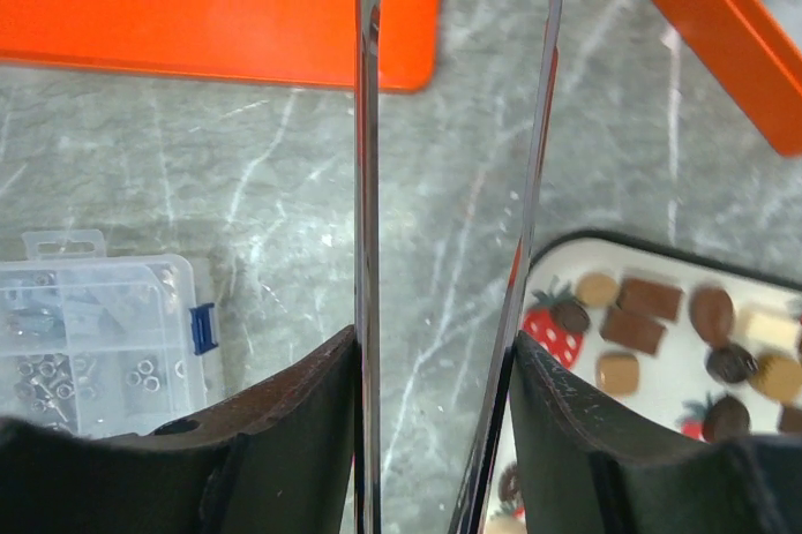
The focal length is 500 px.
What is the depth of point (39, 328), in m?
0.27
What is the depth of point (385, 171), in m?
0.31
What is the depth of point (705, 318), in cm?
30.5
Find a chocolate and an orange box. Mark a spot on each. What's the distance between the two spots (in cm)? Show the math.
Chocolate: pixel (630, 329), depth ≈ 30.4 cm
Orange box: pixel (729, 29), depth ≈ 26.5 cm
Offset in the image plane ≈ 17.0 cm
Depth offset = 30.4 − 26.5 = 3.9 cm
Straight-line distance = √(offset in the image plane² + depth offset²) = √(17.0² + 3.9²) = 17.4 cm
